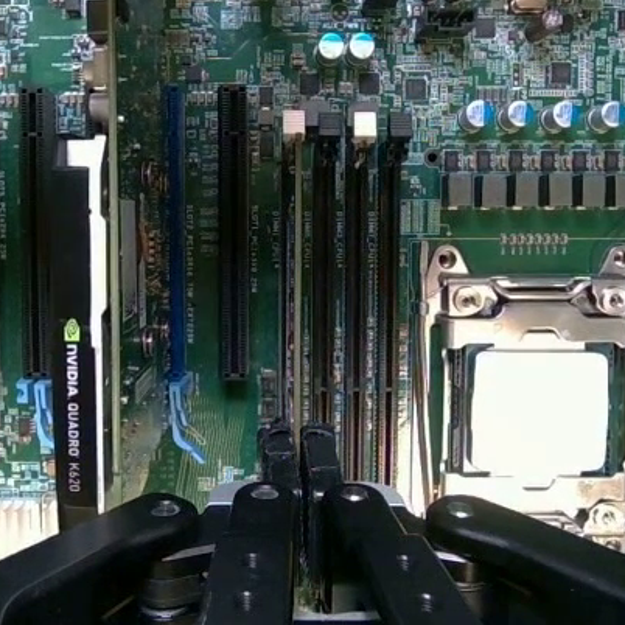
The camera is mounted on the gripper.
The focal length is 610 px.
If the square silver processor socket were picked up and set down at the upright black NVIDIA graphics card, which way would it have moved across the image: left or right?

Left.

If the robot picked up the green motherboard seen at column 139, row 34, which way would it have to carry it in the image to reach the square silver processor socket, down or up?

Down.

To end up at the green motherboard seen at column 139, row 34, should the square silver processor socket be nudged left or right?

Left.

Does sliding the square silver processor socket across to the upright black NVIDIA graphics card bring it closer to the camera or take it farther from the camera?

Closer.

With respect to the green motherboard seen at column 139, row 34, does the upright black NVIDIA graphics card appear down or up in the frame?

Down.

